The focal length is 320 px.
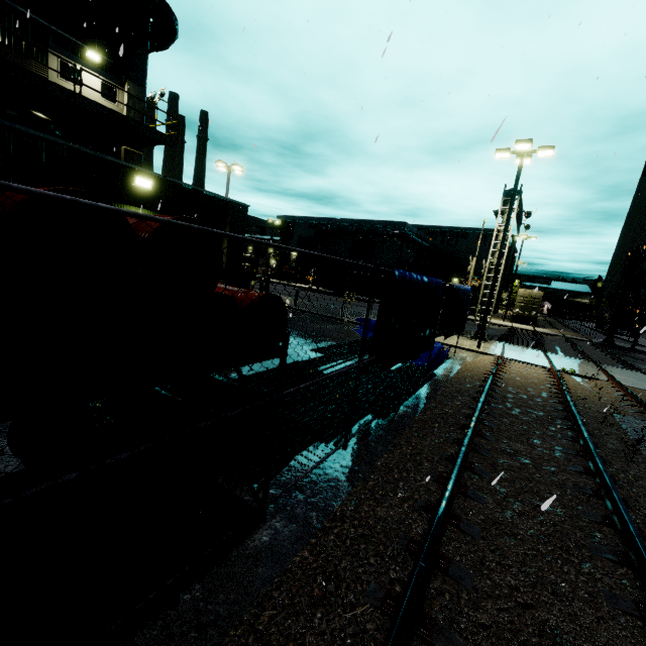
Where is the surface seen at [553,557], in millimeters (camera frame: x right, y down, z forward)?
(2653, 2699, 3715)

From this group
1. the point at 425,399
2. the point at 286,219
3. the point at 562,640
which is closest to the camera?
the point at 562,640

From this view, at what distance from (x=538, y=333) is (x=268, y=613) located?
35.0m

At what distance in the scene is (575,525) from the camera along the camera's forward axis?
14.2ft

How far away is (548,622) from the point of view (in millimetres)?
2953

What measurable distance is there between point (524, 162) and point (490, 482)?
1735cm

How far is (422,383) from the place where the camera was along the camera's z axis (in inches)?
384

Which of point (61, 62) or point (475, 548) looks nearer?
point (475, 548)

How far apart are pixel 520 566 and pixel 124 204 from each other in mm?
11716

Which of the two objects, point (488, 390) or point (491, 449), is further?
point (488, 390)

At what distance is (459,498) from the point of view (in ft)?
14.8

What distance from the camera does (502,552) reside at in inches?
145

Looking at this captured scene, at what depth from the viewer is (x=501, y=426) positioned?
284 inches

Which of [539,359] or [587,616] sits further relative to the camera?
[539,359]

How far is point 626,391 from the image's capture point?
11984 mm

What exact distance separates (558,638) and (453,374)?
9018 millimetres

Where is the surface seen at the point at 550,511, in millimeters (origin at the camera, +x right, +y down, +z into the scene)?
(3196, 2643, 4535)

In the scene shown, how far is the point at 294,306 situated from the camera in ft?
76.0

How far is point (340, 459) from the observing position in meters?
5.30

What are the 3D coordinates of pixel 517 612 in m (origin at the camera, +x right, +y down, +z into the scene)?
(1.81, 2.69, 3.00)

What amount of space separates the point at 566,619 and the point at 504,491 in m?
1.90

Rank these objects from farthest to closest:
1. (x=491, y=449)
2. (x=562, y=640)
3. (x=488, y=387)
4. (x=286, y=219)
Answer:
(x=286, y=219) > (x=488, y=387) > (x=491, y=449) > (x=562, y=640)

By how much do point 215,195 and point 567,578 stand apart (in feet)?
42.1
